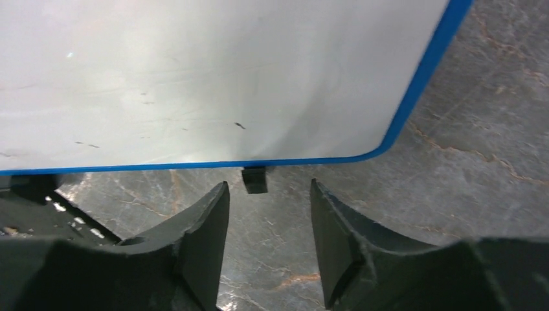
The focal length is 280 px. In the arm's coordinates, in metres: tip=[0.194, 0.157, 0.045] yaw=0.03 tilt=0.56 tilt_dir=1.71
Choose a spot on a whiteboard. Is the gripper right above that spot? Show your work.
Whiteboard: at (292, 70)
Where the gripper would land: (275, 161)
Offset right in the image ≈ 0.011 m
Offset up in the image ≈ 0.061 m
Image right, in the arm's axes = (cos(yaw), sin(yaw)) = (cos(0.03), sin(0.03)) = (1.000, 0.030)
Image up, in the arm's axes = (-sin(yaw), cos(yaw)) = (-0.030, 1.000)
Move = offset right · image right + offset up · image up = 0.011 · (1.000, 0.030) + 0.061 · (-0.030, 1.000) = (0.009, 0.061) m
New position = tip + move = (0.194, 0.157) + (0.009, 0.061) = (0.203, 0.218) m
Distance to move = √(0.009² + 0.061²) = 0.062 m
Lined up (within 0.02 m)? 0.062 ≥ 0.02, so no
